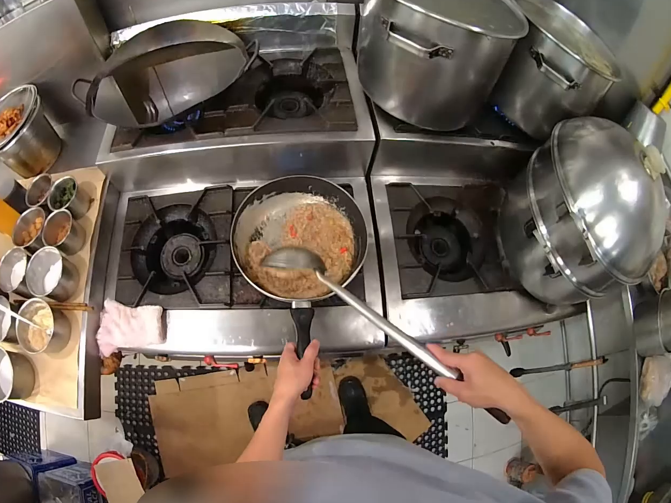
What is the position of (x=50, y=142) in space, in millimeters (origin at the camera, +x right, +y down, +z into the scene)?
(-856, -346, 698)

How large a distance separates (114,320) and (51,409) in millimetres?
290

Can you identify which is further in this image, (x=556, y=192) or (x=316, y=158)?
(x=316, y=158)

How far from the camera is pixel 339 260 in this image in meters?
0.719

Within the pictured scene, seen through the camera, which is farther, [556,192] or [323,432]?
[323,432]

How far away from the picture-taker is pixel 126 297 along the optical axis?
2.171 feet

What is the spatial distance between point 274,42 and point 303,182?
43.1cm

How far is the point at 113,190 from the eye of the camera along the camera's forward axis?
0.737 meters

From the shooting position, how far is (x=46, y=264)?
0.553 meters

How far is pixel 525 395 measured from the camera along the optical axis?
35.6 cm

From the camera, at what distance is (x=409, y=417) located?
129.5cm

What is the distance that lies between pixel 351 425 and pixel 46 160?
1418 millimetres

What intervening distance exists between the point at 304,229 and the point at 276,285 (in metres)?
0.145

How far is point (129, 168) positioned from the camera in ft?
2.533

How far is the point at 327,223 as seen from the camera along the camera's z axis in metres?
0.756

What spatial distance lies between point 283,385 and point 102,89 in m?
0.895

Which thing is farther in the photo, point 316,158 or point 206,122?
point 316,158

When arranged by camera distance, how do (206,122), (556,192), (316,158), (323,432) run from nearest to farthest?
(556,192) → (206,122) → (316,158) → (323,432)

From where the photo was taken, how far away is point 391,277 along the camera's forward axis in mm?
770

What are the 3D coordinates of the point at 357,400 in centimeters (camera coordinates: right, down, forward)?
(10.9, 60.4, 126.5)

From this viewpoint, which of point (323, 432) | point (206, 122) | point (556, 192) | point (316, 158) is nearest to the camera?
point (556, 192)

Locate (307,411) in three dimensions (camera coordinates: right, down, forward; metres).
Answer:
(-0.086, 0.617, 1.173)

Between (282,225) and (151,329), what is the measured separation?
0.385 m
